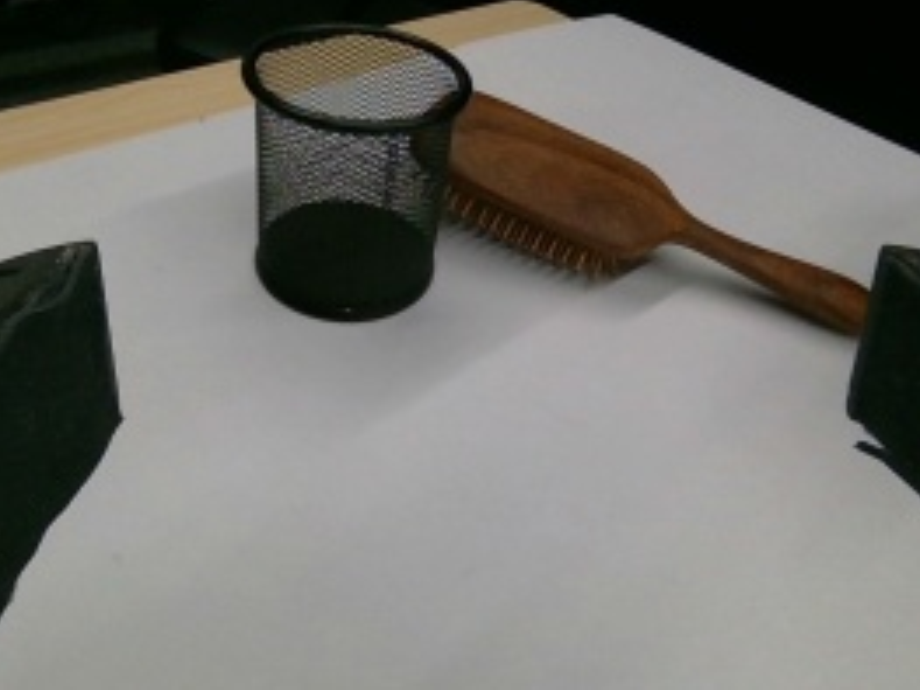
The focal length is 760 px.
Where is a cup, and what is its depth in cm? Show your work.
Pixel: (358, 85)
Endpoints: (356, 26), (356, 320)
Span in the image = 320 − 26 = 294 px
Actual span ≈ 12.7 cm
Distance from the camera = focal length × actual span / span in the image = 760 × 12.7 / 294 = 32.8 cm
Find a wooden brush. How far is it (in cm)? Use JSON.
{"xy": [550, 190], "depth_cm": 35.3}
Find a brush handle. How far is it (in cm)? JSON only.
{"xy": [816, 292], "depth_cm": 35.4}
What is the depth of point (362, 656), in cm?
22.2
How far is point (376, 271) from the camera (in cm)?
31.7
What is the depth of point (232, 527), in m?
0.249
